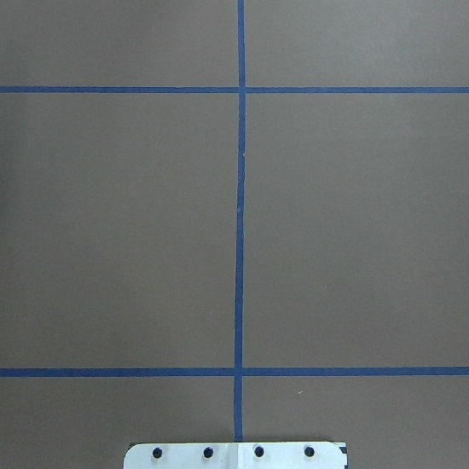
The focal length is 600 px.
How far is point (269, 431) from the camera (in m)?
0.73
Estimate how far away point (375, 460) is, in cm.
72.3
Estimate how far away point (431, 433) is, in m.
0.73
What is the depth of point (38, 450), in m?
0.72
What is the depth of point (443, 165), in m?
0.86
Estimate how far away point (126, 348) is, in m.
0.77
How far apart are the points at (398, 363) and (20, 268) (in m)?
0.51
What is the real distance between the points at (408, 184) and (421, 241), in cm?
8.4
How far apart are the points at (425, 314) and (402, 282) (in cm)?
4.9
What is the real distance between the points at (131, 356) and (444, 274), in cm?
42.7
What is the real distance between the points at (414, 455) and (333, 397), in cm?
11.6
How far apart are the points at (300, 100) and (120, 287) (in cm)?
37.4
